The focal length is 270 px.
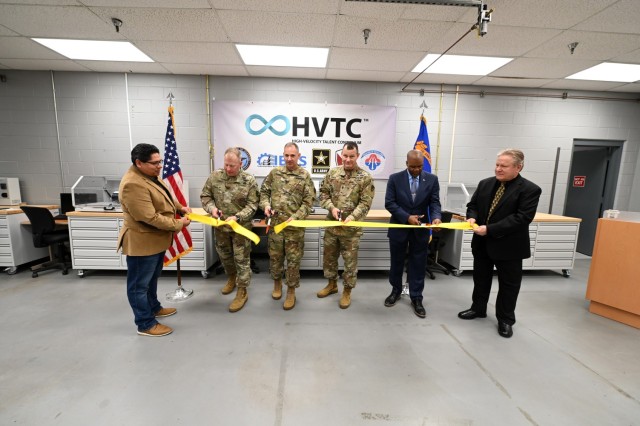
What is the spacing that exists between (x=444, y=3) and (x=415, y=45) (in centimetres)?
111

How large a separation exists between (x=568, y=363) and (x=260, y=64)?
442cm

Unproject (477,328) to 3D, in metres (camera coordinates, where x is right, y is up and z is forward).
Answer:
(1.45, -1.06, 2.51)

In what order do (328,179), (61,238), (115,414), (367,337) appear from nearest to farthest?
(115,414)
(367,337)
(328,179)
(61,238)

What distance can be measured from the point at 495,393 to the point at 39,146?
6243 mm

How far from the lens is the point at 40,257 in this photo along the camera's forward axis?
3.93 m

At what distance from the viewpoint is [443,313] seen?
9.10ft

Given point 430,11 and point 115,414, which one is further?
point 430,11

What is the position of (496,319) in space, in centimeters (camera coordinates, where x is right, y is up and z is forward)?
(175, -105, 270)

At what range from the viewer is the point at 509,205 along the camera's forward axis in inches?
88.9

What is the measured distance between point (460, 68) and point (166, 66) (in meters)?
4.05

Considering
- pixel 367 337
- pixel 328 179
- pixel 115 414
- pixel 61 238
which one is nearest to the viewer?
pixel 115 414

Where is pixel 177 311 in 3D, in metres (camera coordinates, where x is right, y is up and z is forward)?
(-1.42, -0.98, 2.71)

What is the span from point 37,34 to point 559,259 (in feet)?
22.9

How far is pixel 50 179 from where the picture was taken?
416 cm

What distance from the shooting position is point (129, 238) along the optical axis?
81.4 inches

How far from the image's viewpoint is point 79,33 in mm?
2912

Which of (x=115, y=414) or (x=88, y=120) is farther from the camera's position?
(x=88, y=120)

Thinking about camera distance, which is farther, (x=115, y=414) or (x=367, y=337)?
(x=367, y=337)

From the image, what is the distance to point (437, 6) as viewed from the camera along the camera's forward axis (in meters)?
2.40

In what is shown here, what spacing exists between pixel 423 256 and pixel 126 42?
4059 mm

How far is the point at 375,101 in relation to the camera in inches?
169

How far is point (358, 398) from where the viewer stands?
5.48 feet
